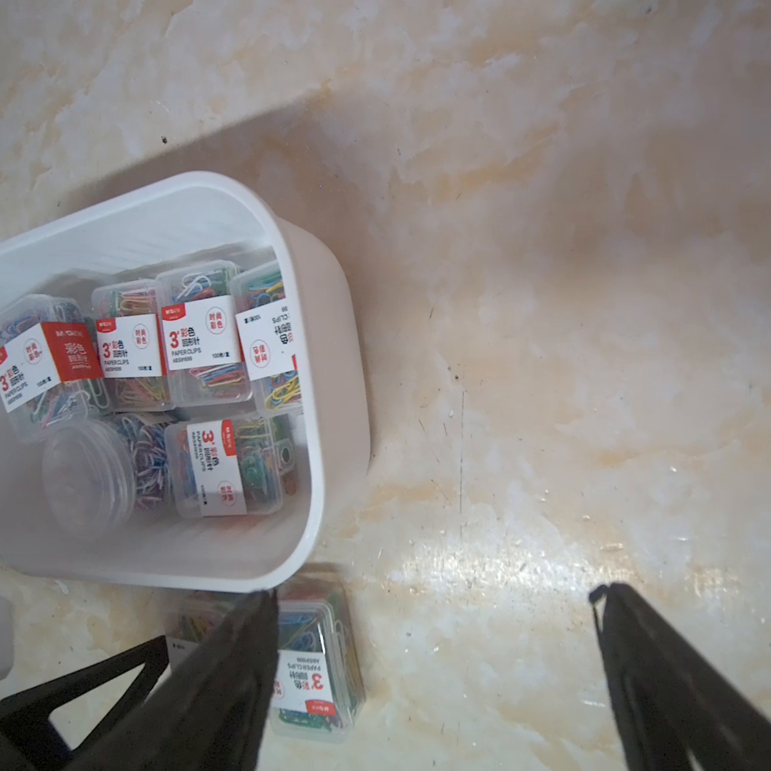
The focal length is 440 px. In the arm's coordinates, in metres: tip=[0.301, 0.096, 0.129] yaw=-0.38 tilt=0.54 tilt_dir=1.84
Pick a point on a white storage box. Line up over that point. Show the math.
White storage box: pixel (147, 230)
Going straight down, the gripper lands at: (522, 480)
Error right in the picture ~ -0.171 m
Error up in the picture ~ 0.109 m
Picture right, in the arm's axes = (cos(yaw), sin(yaw)) = (cos(-0.38), sin(-0.38)) = (0.929, -0.371)
Picture up, in the arm's axes = (-sin(yaw), cos(yaw)) = (0.371, 0.929)
Move = error right * picture right + error up * picture up = -0.171 * (0.929, -0.371) + 0.109 * (0.371, 0.929) = (-0.118, 0.165) m
New position = tip + move = (0.301, 0.096) + (-0.118, 0.165) = (0.183, 0.261) m
Distance to move = sqrt((-0.118)**2 + 0.165**2) = 0.203 m
Lined up to begin with (within 0.02 m)? 0.203 >= 0.02, so no
